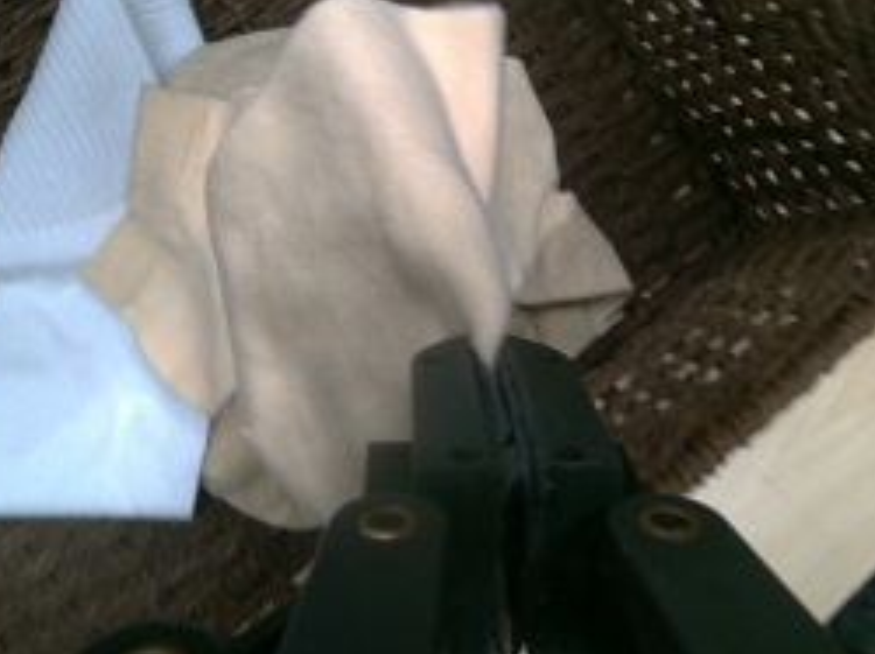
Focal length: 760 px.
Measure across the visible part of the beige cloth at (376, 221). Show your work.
Actual span: about 15.4 cm
Edges: (146, 351), (546, 127)
Span in pixels = sqrt((546 - 146)^2 + (351 - 127)^2) = 458 px
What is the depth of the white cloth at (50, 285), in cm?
23.8
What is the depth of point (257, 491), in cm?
26.2
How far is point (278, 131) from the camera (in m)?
0.136
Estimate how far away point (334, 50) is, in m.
0.120
